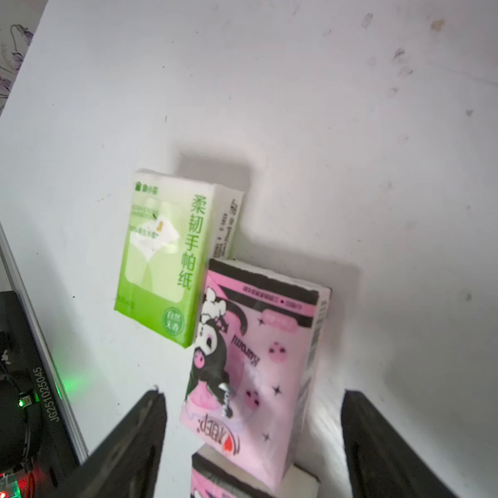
### Which way do you tap the pink pack at (263,310), right or left in this view, to close the gap between it and the green tissue pack at (183,215)?
Left.

### Would a robot be mistaken if it reported that the pink pack at (263,310) appears right of the green tissue pack at (183,215) in the camera image?
No.

### Scanning upward from the bottom edge of the image, which of the green tissue pack at (183,215) or the pink pack at (263,310) do you hit first?
The pink pack.

